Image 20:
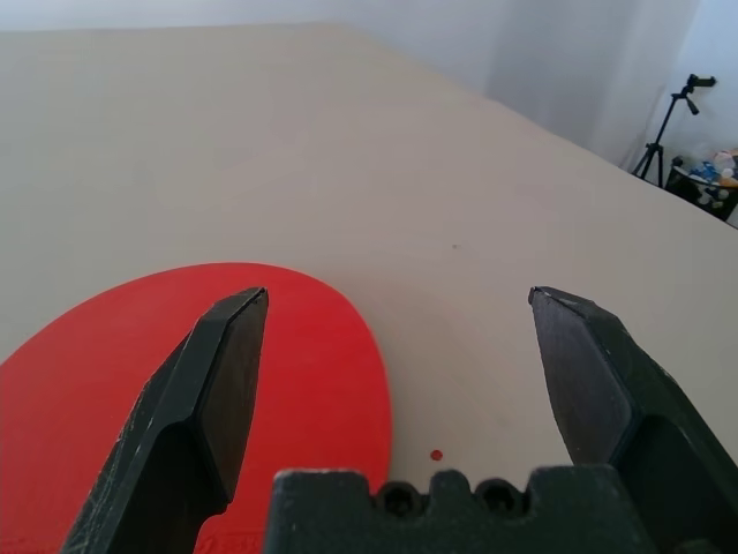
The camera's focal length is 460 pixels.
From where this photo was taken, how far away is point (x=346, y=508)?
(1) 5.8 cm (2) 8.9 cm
1

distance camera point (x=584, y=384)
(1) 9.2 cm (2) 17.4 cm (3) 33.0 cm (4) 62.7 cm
1

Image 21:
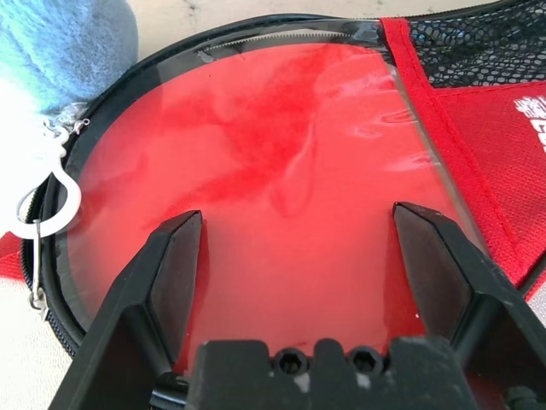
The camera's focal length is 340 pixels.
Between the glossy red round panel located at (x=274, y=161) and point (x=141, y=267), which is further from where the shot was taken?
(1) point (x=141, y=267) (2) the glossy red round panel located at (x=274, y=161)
2

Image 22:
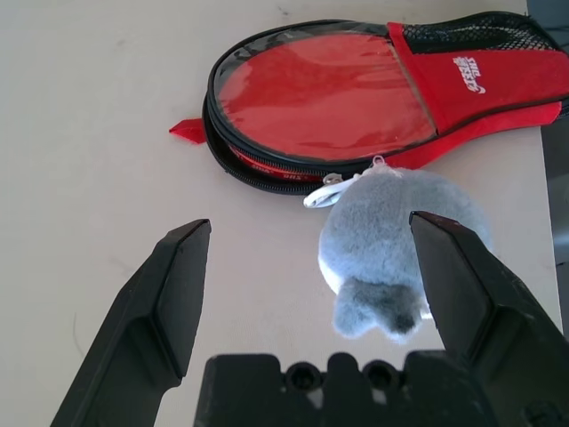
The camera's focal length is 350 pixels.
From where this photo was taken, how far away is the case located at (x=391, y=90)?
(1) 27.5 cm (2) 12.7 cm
1

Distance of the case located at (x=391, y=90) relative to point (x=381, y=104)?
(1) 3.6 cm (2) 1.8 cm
2

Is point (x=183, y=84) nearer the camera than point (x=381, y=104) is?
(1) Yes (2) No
2

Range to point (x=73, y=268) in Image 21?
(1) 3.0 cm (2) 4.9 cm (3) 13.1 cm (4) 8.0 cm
3

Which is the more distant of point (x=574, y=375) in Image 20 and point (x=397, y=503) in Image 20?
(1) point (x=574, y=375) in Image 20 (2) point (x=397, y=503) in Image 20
1

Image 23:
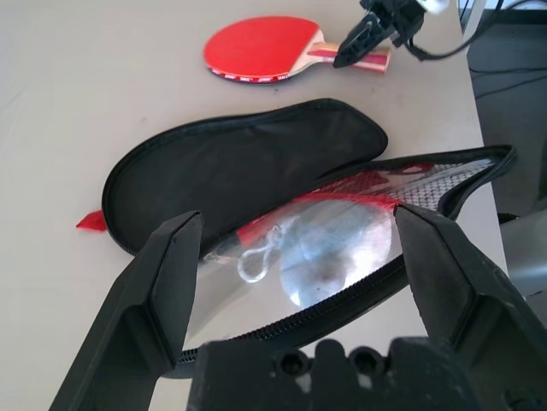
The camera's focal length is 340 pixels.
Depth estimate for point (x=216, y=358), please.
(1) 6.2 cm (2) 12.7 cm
1

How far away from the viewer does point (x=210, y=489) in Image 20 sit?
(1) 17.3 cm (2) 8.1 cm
2

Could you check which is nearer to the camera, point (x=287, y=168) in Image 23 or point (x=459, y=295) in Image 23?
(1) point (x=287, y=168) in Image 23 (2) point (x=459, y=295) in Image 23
2

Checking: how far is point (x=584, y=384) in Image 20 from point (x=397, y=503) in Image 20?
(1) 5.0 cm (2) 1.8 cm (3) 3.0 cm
1

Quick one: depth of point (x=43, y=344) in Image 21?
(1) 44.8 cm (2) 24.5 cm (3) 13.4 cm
3

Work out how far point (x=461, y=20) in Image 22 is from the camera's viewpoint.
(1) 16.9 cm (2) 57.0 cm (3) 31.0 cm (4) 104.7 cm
3

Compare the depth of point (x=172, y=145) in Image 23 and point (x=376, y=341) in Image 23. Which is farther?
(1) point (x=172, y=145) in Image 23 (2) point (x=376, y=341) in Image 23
1

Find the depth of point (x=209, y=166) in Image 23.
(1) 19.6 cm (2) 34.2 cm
2

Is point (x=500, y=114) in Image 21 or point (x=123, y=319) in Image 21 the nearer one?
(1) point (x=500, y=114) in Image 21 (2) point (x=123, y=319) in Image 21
2

